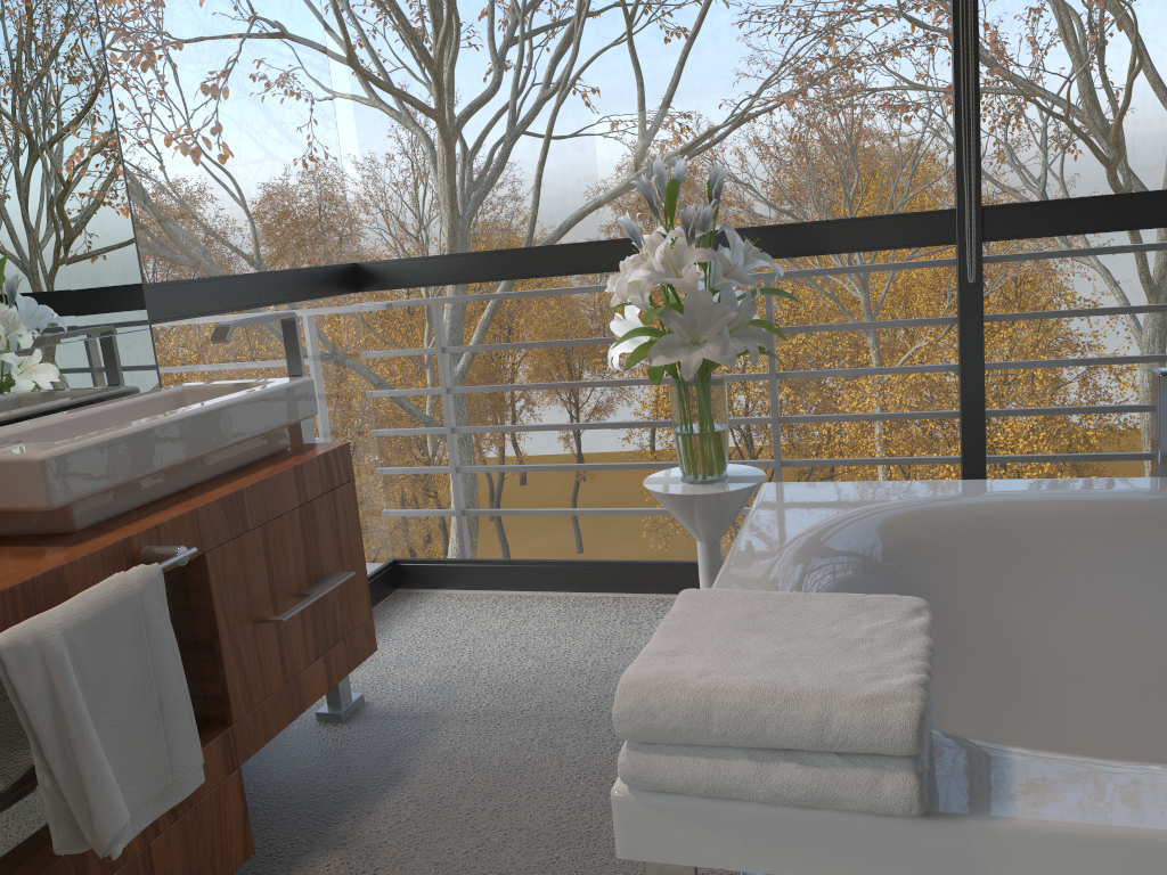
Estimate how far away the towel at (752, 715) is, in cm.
115.5
